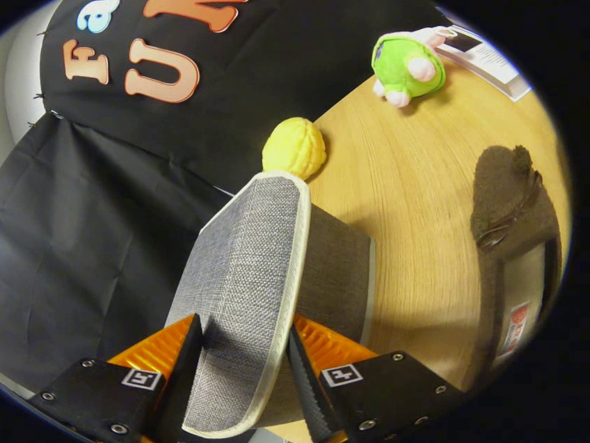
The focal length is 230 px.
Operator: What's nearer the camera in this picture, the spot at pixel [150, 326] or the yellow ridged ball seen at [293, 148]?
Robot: the yellow ridged ball seen at [293, 148]
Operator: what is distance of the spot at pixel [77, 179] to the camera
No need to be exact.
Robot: about 68 cm
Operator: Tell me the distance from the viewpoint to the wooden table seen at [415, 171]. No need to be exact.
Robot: about 28 cm
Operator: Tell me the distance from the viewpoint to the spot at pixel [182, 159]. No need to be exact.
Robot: about 94 cm
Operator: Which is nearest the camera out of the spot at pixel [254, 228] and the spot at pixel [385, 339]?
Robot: the spot at pixel [254, 228]
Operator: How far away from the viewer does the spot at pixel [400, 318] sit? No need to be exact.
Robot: about 20 cm
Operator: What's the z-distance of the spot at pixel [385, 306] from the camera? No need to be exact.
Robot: about 23 cm
